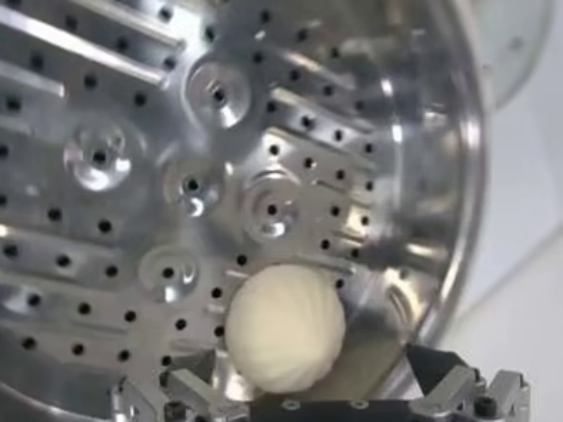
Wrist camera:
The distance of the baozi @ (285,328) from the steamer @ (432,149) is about 13.9 cm.
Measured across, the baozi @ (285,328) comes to 7.2 cm.
